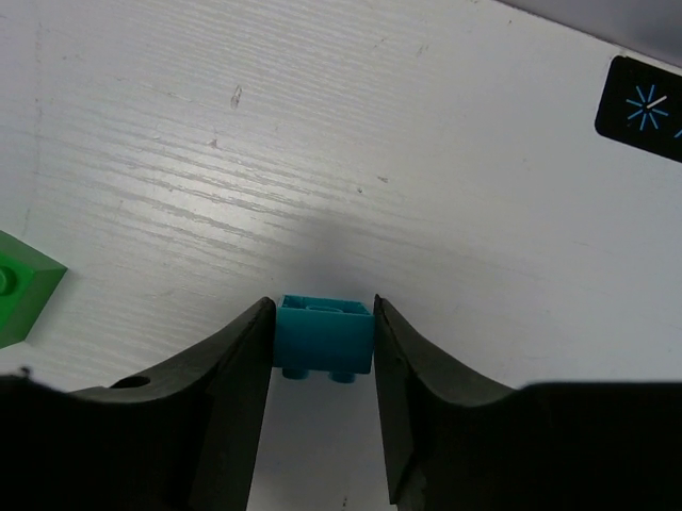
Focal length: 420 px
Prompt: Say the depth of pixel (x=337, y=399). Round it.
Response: 0.16 m.

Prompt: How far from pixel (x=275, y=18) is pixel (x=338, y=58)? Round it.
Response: 0.03 m.

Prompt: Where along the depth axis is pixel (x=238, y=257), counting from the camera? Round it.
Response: 0.16 m.

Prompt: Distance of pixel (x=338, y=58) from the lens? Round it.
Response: 0.16 m.

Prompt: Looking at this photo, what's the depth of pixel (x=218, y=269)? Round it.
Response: 0.16 m.

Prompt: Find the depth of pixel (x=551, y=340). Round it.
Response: 0.17 m.

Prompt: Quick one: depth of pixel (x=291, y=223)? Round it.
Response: 0.16 m.

